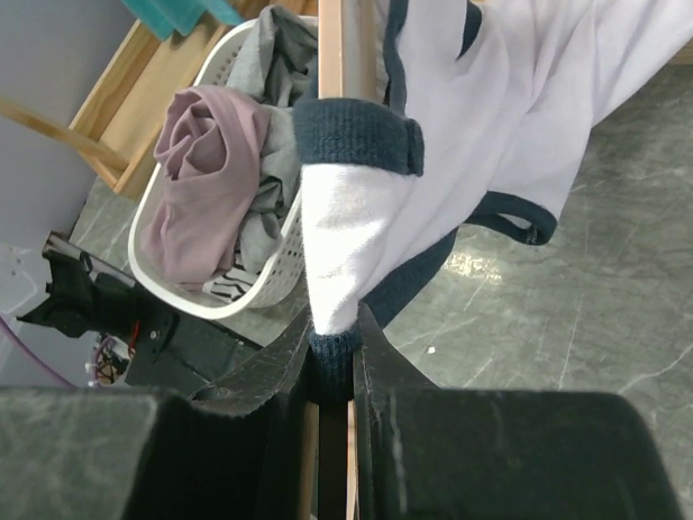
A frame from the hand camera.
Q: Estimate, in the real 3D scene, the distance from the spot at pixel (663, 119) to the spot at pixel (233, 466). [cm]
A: 47.0 centimeters
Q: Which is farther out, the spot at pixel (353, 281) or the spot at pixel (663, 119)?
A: The spot at pixel (663, 119)
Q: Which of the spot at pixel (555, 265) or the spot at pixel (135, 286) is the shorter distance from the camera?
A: The spot at pixel (555, 265)
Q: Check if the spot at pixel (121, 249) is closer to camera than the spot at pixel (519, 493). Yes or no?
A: No
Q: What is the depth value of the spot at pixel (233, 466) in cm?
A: 4.4 centimeters
